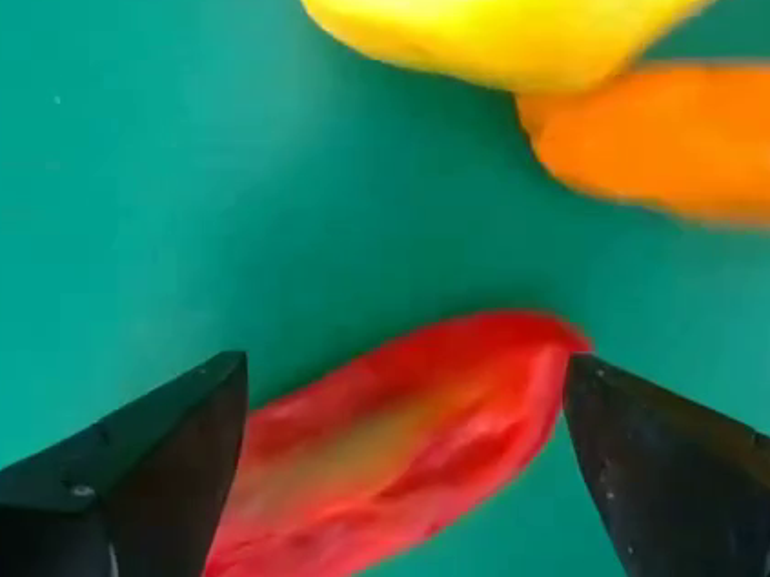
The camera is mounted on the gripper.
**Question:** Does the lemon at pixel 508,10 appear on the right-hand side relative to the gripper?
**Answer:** Yes

